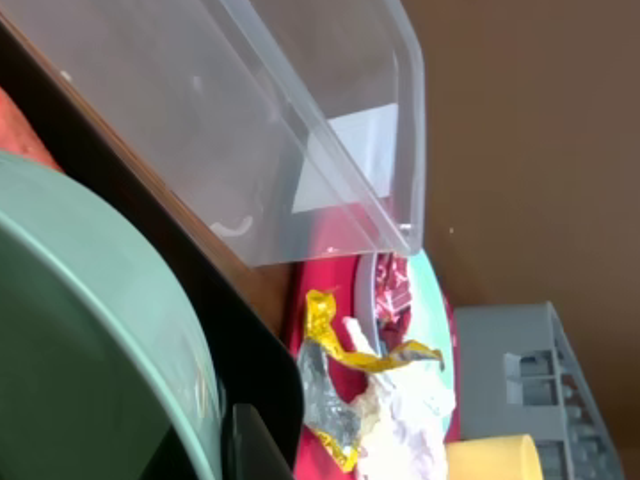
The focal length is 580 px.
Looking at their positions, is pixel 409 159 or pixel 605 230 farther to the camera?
pixel 605 230

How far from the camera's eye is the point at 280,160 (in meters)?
0.259

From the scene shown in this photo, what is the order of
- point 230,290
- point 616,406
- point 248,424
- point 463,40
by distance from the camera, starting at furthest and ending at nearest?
point 616,406 → point 463,40 → point 230,290 → point 248,424

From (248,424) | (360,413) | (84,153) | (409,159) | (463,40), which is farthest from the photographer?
(463,40)

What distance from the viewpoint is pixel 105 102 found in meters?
0.258

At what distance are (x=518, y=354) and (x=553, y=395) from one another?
0.174ft

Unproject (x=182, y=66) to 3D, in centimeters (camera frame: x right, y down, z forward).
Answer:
(-5.6, -7.1, 22.9)

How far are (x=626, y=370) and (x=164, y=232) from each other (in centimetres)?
93.9

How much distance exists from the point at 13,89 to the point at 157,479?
0.526ft

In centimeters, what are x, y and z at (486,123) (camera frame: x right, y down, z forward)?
(17.7, -12.8, 66.4)

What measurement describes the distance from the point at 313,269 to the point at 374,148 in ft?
0.324

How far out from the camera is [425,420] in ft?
1.363

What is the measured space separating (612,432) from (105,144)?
3.763 ft

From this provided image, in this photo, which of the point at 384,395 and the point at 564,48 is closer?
the point at 384,395

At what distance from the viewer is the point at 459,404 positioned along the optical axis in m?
0.631

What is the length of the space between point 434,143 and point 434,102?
0.187 ft

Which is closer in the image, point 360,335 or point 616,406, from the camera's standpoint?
point 360,335

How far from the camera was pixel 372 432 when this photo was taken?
0.387m

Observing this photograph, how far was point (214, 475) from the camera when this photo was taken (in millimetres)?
70

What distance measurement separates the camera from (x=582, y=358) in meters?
0.964

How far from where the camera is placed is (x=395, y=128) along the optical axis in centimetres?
36.6

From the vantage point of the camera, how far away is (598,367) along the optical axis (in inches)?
38.46

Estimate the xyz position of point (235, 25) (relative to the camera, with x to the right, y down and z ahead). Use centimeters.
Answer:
(-2.9, -7.4, 19.6)
